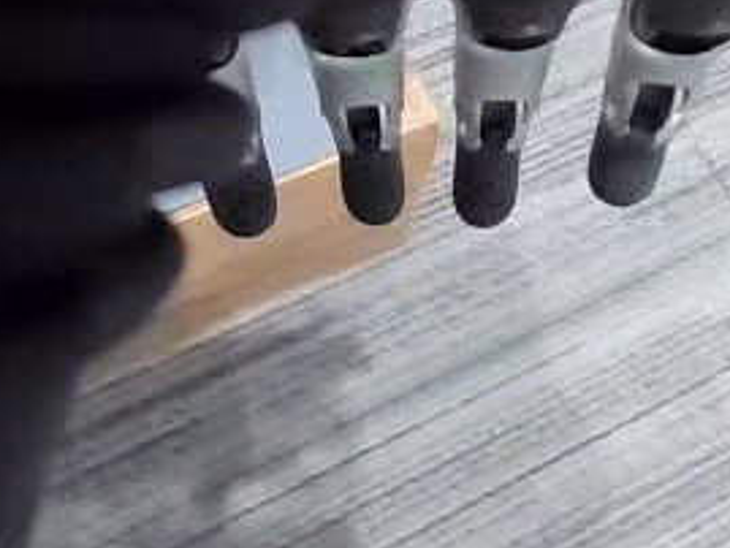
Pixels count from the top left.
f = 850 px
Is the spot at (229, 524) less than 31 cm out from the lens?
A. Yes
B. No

B

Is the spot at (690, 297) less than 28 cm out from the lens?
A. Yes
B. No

B

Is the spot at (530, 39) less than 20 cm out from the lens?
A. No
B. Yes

B

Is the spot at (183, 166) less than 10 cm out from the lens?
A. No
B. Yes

B

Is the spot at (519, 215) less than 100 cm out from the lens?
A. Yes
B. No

A

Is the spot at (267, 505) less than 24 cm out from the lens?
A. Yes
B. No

B

